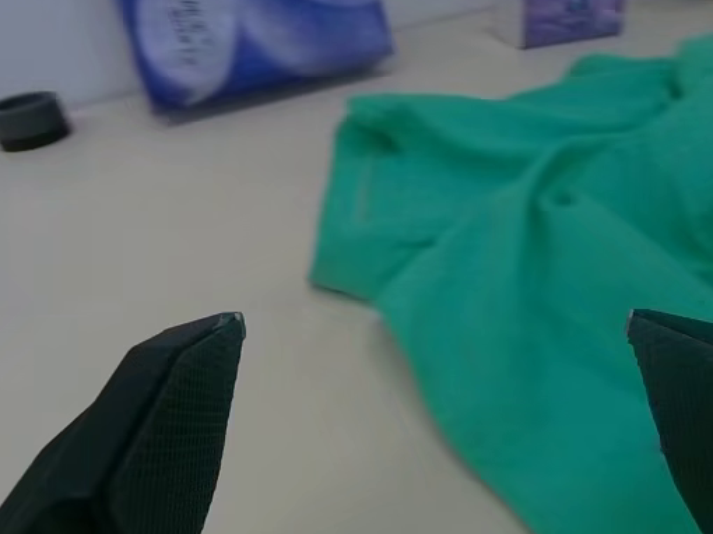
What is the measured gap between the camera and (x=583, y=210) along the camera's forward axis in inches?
7.64

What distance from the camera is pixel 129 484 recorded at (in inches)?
2.45

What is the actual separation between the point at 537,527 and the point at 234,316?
100mm

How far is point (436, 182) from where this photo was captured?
316mm

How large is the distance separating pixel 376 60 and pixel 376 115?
0.223 m

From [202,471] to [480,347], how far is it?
11.2 centimetres

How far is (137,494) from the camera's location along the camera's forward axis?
0.064m

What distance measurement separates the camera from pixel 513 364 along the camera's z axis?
170mm

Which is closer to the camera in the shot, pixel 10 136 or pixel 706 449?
pixel 706 449

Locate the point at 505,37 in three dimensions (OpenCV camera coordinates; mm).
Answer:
(167, -259, 612)

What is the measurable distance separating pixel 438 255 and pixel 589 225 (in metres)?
0.054

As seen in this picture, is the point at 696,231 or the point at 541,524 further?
the point at 696,231

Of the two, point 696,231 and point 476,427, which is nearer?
point 476,427

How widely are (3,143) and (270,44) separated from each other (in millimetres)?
249

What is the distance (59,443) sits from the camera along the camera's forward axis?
0.214 feet

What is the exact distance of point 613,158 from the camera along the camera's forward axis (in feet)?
0.733

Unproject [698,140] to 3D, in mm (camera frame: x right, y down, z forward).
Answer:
(142, -53, 220)

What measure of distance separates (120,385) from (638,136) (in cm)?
22.6

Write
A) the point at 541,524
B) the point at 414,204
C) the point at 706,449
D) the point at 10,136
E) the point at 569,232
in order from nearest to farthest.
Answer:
1. the point at 706,449
2. the point at 541,524
3. the point at 569,232
4. the point at 414,204
5. the point at 10,136

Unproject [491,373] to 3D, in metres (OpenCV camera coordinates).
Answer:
(0.042, 0.034, 0.170)

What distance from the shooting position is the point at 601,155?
0.224 metres

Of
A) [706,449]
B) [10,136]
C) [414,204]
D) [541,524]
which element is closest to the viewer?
[706,449]

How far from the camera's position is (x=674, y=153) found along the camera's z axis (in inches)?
8.63
